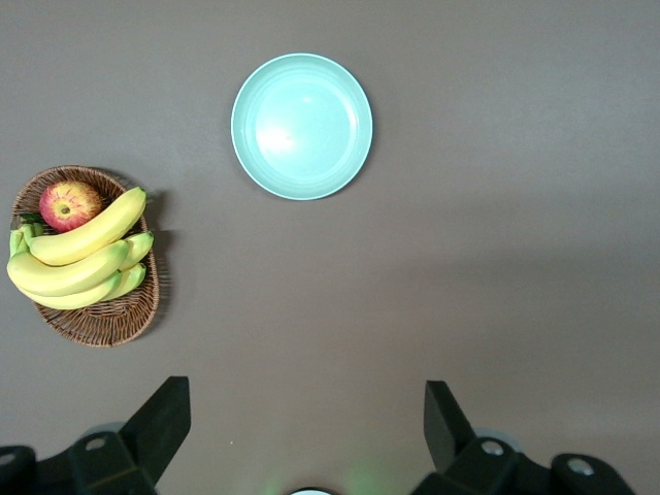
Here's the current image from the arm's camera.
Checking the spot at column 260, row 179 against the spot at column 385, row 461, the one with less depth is the spot at column 260, row 179.
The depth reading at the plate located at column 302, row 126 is 577 millimeters.
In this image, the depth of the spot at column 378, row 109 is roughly 577 millimeters.
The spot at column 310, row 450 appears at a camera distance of 695 millimeters.
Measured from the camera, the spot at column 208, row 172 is 599 millimeters away.
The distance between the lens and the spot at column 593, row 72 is 561 millimeters.
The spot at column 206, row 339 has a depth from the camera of 655 millimeters.
